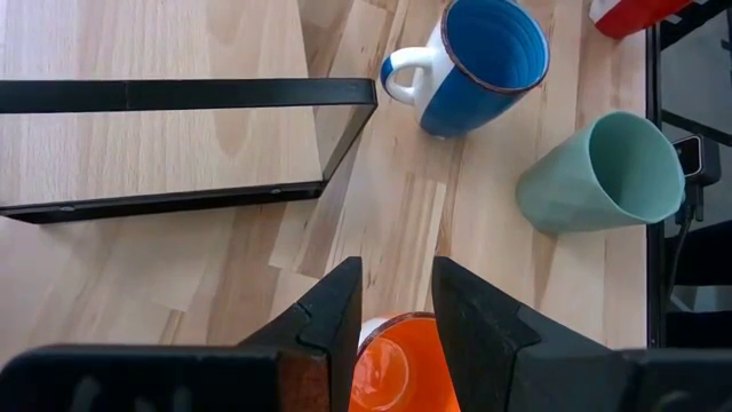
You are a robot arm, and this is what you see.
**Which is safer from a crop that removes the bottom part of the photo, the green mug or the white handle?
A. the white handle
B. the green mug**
A.

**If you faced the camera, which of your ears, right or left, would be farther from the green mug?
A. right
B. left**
A.

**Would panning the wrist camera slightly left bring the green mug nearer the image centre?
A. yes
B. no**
B.

